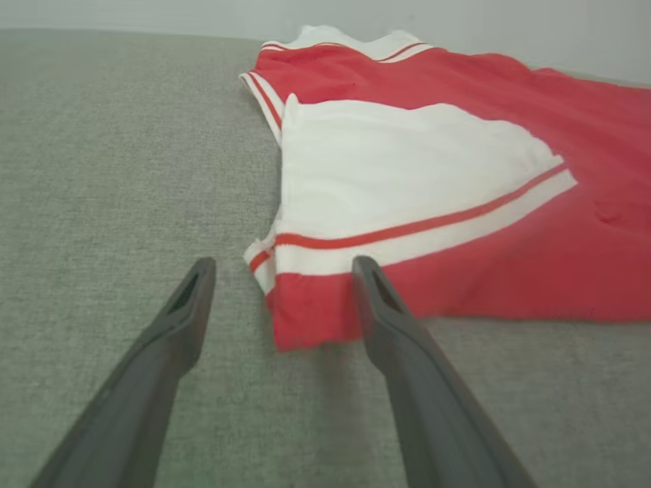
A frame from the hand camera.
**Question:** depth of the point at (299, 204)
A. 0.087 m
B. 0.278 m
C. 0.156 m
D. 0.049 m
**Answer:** C. 0.156 m

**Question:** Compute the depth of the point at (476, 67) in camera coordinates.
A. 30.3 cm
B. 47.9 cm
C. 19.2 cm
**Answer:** A. 30.3 cm

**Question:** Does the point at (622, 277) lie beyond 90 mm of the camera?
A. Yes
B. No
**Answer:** A. Yes

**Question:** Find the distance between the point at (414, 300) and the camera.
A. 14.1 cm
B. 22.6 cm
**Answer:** A. 14.1 cm

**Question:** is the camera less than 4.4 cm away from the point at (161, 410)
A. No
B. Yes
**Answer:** A. No

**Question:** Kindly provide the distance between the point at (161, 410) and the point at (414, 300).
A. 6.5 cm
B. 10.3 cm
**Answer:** B. 10.3 cm

